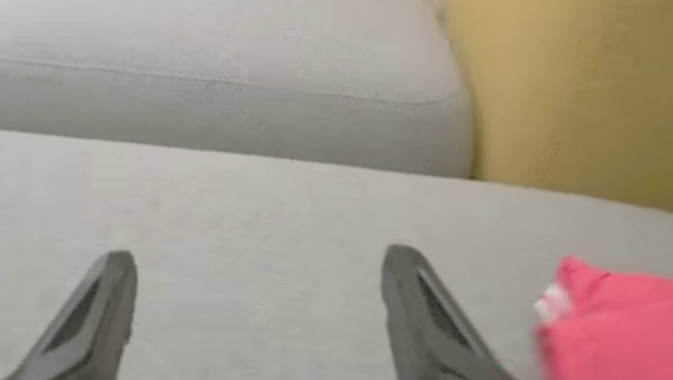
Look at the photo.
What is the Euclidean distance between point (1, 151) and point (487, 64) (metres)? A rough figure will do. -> approximately 0.49 m
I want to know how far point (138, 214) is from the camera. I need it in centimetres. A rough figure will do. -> approximately 32 cm
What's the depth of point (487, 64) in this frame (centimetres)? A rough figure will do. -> approximately 67 cm
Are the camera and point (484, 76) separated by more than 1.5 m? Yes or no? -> no
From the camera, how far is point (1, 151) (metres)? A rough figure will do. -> approximately 0.36 m
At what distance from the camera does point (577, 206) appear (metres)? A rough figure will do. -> approximately 0.44 m
